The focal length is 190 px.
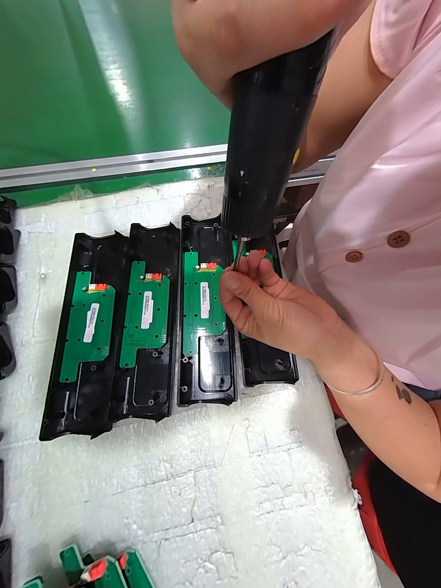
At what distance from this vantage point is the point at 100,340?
0.759 feet

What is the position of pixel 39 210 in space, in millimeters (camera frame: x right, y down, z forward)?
(-284, -131, 291)

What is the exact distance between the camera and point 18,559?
0.186 m

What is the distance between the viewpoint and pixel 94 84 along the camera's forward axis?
0.665m

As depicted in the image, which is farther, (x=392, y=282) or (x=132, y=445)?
(x=132, y=445)

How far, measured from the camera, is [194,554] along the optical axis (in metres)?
0.187

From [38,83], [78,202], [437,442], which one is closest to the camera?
[437,442]

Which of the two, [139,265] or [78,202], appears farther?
[78,202]

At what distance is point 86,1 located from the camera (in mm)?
495

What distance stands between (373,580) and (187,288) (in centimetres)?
35.9

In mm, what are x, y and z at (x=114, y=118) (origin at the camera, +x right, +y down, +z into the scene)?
(-442, -733, 776)

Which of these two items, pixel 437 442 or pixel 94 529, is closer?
pixel 437 442

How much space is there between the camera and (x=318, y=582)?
181 mm

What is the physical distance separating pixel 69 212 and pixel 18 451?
0.318m

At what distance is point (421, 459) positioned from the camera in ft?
0.578

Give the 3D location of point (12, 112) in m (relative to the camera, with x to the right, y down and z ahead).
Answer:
(-0.753, -0.654, 0.670)

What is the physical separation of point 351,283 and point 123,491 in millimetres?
315

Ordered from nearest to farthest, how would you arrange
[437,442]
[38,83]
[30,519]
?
[437,442] < [30,519] < [38,83]

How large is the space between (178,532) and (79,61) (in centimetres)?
115.7

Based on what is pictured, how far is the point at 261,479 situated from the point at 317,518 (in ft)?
0.213

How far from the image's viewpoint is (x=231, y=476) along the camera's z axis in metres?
0.204

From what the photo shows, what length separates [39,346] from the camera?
23.8 centimetres

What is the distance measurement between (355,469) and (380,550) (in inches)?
5.88
